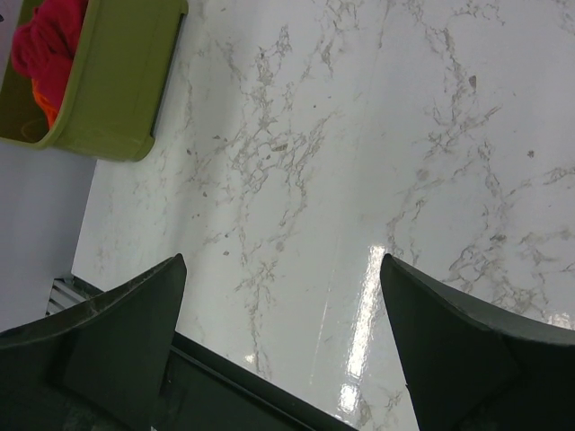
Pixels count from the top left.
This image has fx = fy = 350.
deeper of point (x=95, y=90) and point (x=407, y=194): point (x=95, y=90)
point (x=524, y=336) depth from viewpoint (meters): 0.067
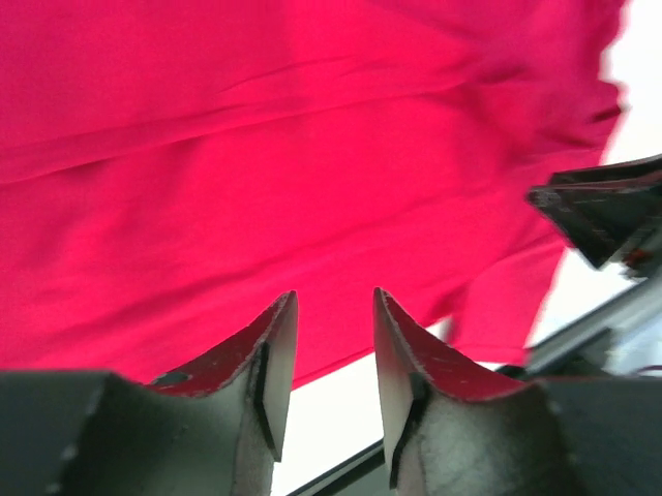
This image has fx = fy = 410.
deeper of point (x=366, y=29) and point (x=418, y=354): point (x=366, y=29)
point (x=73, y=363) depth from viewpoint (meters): 0.245
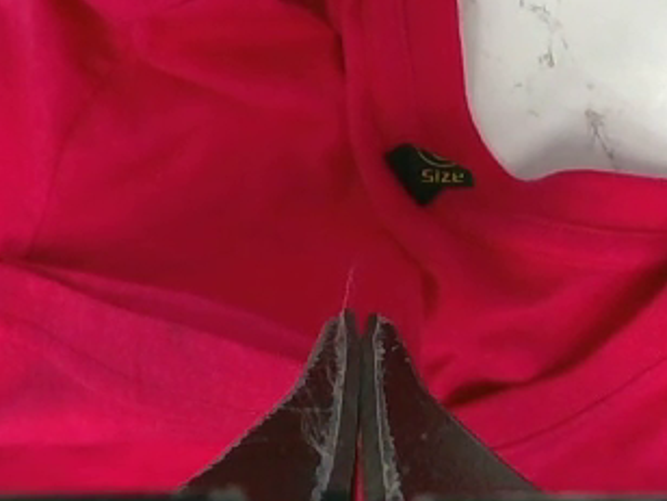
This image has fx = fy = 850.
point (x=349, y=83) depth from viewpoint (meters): 0.214
